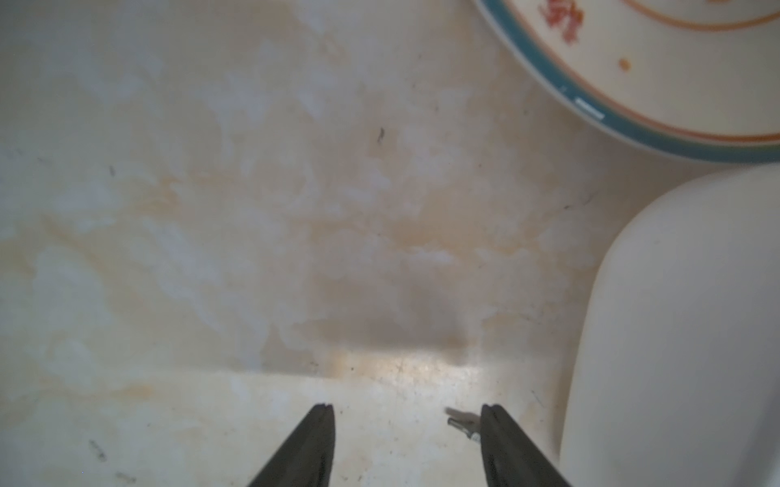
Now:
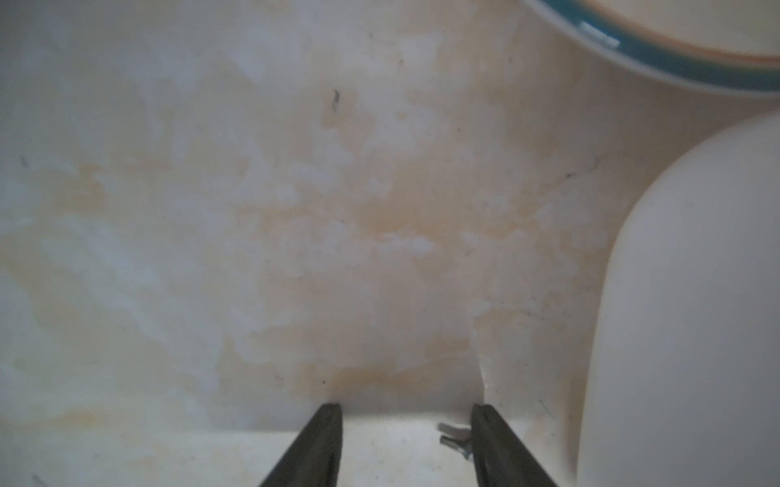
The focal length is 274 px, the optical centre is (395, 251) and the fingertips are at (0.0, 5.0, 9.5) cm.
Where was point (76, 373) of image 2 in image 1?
[139, 352]
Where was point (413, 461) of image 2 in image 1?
[423, 439]
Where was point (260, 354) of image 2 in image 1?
[299, 342]
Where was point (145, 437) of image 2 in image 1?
[192, 409]
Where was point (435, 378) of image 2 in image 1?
[446, 368]
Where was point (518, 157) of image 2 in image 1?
[526, 190]
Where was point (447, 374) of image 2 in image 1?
[456, 366]
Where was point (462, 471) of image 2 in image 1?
[464, 448]
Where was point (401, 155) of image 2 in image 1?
[431, 183]
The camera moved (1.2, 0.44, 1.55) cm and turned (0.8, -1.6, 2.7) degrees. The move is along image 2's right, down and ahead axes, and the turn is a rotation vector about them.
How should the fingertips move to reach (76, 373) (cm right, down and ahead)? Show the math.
Match in image 1: (139, 352)
Lens distortion: small
Corrected for the turn = (139, 352) rotated by (-0.8, 1.6, -2.7) degrees = (157, 365)
Shift in x = 157 - 76 = 81 px
Pixels from centre = 157 - 395 = -238 px
Depth = (focal length * move right - pixels from centre * move ahead) / shift = (274 * 1.2 - (-238) * 1.55) / 81 = (328.8 - (-368.9)) / 81 = 697.7 / 81 = 8.6 cm
Right of the camera ≈ -10.1 cm
Down from the camera ≈ 3.6 cm
From the fingertips = (right, down, depth) - fingertips = (-10.1, 3.6, 8.6) - (0.0, 5.0, 9.5) = (-10.1, -1.4, -0.9) cm
Between the fingers? no
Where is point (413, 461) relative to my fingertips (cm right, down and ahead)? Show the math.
Match in image 1: (423, 439)
Lens distortion: small
Corrected for the turn = (423, 439) rotated by (-0.8, 1.6, -2.7) degrees = (440, 444)
Shift in x = 440 - 413 = 27 px
Pixels from centre = 440 - 395 = 45 px
Depth = (focal length * move right - pixels from centre * move ahead) / shift = (274 * 1.2 - 45 * 1.55) / 27 = (328.8 - 69.75) / 27 = 259.05 / 27 = 9.6 cm
Right of the camera ≈ 0.6 cm
Down from the camera ≈ 6.9 cm
From the fingertips = (right, down, depth) - fingertips = (0.6, 6.9, 9.6) - (0.0, 5.0, 9.5) = (0.6, 1.9, 0.1) cm
Between the fingers? maybe
